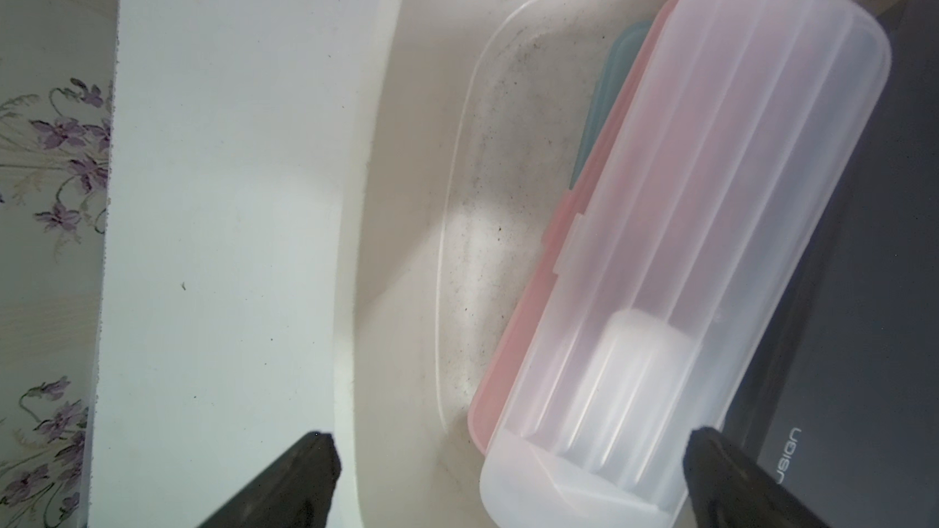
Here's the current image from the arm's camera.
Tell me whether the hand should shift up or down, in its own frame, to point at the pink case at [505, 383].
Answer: down
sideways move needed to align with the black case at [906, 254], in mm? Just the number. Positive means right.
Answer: +144
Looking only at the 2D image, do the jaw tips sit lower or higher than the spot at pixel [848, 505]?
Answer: higher
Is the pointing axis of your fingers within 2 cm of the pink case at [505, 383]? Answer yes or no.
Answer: no
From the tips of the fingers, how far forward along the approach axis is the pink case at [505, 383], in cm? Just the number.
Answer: 4.8
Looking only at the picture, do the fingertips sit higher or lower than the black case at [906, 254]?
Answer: lower
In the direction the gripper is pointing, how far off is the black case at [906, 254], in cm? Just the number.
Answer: 5.6
